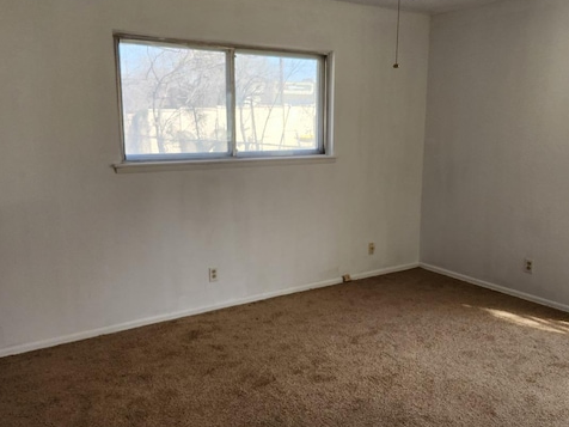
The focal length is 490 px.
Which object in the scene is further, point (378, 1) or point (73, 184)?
point (378, 1)

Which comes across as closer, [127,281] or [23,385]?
[23,385]

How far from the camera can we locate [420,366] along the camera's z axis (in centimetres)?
296

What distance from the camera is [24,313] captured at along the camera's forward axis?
10.3 ft

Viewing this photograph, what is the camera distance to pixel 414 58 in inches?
182

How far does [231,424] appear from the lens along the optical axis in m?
2.39

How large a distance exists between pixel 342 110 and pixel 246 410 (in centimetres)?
267

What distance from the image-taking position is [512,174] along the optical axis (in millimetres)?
4126

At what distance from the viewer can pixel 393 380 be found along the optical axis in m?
2.80

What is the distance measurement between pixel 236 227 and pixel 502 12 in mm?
2784

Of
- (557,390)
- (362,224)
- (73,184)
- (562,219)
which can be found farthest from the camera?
(362,224)

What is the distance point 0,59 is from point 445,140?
143 inches

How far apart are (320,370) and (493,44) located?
3.05 m

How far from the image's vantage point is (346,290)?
4327 millimetres

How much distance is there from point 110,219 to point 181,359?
1.06 m

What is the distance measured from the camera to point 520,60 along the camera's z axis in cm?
396

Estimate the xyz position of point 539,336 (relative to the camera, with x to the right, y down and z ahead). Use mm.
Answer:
(1734, 837, 3375)

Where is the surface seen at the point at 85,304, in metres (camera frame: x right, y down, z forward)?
(-1.35, 0.61, 3.33)

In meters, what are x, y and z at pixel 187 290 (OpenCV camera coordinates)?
(-0.73, 0.58, 3.72)

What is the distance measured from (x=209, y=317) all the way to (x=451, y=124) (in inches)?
110

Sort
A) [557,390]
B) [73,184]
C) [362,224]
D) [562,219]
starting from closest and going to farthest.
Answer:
[557,390]
[73,184]
[562,219]
[362,224]

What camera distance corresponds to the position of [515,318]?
369 cm

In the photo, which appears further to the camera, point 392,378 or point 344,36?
point 344,36
